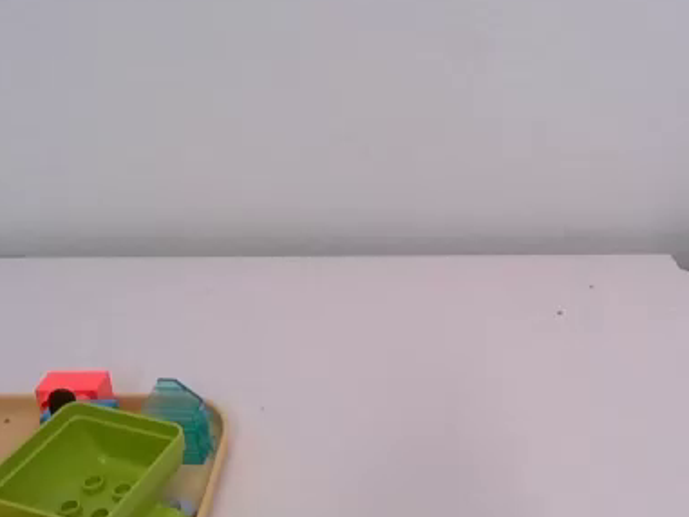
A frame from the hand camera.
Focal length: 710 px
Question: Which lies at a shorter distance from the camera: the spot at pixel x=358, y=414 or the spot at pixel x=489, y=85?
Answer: the spot at pixel x=358, y=414

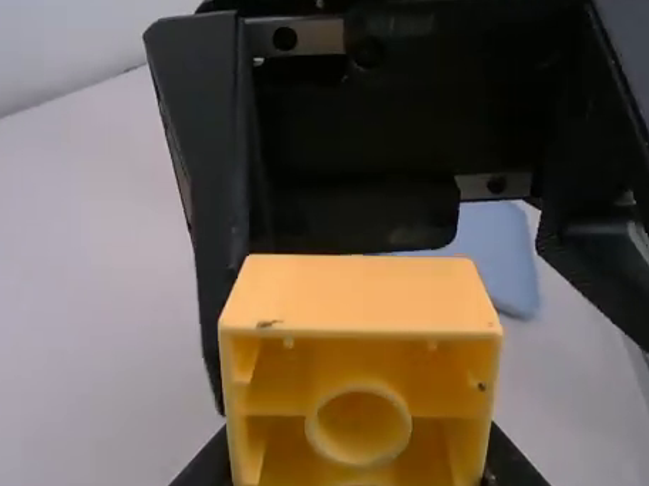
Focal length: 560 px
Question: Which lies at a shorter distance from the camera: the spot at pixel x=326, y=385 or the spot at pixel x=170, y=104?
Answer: the spot at pixel x=326, y=385

